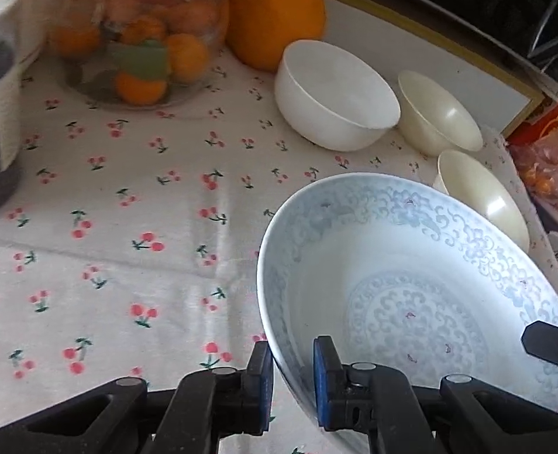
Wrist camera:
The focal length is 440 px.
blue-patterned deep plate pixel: 413,295
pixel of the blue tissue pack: Not in view.
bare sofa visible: No.
